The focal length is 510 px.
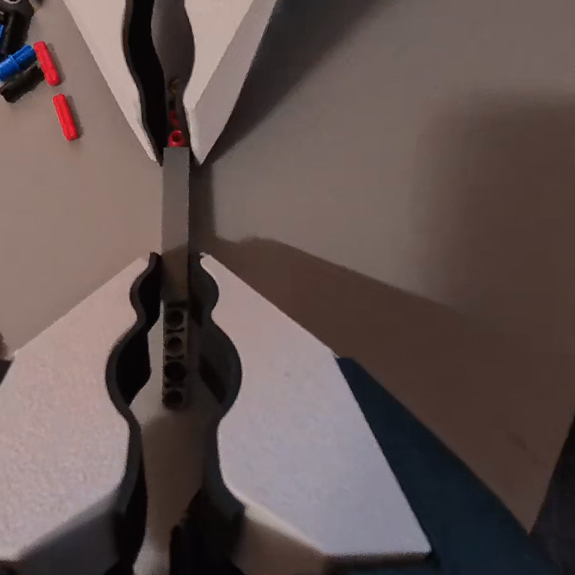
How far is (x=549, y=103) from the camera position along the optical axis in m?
0.190

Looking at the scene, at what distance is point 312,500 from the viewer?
7.0cm

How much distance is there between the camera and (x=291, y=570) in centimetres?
6.5

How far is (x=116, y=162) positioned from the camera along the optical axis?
16.4 cm

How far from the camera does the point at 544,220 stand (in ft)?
0.598

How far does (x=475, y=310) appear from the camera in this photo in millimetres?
173

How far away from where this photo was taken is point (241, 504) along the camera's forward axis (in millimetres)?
67

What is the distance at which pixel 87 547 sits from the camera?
0.204 feet

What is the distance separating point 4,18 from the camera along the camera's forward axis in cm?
16.2
